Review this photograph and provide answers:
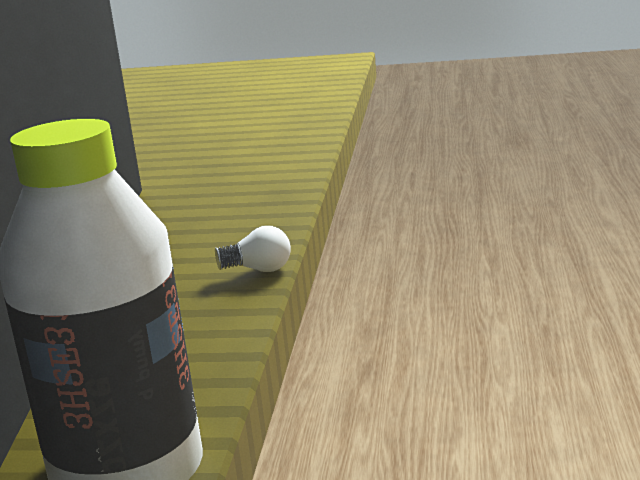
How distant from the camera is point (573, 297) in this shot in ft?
6.982

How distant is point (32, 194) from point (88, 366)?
55mm

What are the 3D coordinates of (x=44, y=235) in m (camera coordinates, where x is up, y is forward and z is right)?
(0.001, 0.278, -0.082)

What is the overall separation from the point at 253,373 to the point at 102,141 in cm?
13.8

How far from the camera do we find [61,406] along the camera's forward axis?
0.965 ft

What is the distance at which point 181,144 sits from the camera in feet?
2.370

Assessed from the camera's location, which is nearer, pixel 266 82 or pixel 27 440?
pixel 27 440

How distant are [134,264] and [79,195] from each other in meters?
0.026

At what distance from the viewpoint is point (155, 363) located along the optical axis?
29.8 cm

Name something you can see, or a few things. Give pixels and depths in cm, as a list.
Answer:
- bottle [96, 314]: 28.2 cm

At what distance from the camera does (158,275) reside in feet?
0.964

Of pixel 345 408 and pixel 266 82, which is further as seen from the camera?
pixel 345 408

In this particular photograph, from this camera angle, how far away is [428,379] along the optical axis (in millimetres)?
1853

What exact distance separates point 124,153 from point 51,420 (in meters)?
0.305

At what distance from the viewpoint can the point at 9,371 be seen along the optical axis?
0.354m

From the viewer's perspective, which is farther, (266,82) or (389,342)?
(389,342)

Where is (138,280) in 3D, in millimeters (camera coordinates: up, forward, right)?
(-12, 286, -56)

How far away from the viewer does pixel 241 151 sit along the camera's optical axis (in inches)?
27.14
